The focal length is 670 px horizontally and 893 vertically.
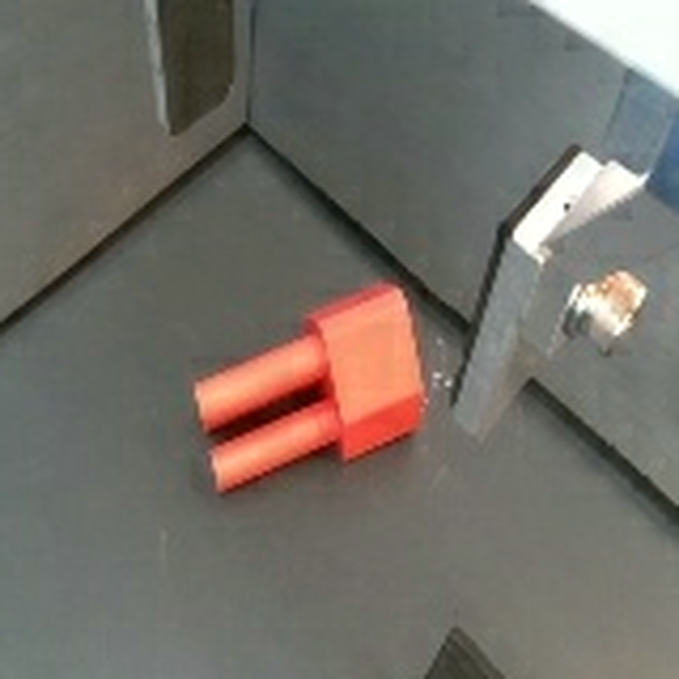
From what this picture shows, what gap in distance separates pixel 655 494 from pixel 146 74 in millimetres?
321

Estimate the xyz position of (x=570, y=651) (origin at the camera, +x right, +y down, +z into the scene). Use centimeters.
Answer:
(9.9, 10.0, 29.1)

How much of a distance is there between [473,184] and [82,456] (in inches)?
8.97

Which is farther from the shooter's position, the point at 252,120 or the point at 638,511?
the point at 252,120

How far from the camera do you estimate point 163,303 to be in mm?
364

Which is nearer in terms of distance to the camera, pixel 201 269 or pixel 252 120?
pixel 201 269

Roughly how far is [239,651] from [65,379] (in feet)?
0.468

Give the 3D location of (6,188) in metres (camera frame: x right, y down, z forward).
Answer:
(-0.177, -0.060, 0.339)

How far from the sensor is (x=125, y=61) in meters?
0.377

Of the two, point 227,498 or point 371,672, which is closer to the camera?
point 371,672

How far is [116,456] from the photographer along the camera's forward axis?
1.039 ft

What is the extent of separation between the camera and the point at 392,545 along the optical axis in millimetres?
307

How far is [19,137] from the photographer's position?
0.342m

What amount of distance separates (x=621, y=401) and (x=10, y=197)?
12.58 inches

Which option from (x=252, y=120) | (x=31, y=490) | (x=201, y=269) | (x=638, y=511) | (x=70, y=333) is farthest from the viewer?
(x=252, y=120)

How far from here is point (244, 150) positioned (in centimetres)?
42.9

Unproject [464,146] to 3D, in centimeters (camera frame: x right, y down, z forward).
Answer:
(6.7, -7.8, 36.7)

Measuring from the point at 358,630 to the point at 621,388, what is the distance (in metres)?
0.154

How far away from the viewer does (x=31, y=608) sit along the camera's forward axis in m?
0.277

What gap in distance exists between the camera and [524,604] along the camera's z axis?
29.9 centimetres

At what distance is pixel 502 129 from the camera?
1.176 feet

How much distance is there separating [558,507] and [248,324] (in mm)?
171

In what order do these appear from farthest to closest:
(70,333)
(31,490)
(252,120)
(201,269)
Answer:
1. (252,120)
2. (201,269)
3. (70,333)
4. (31,490)
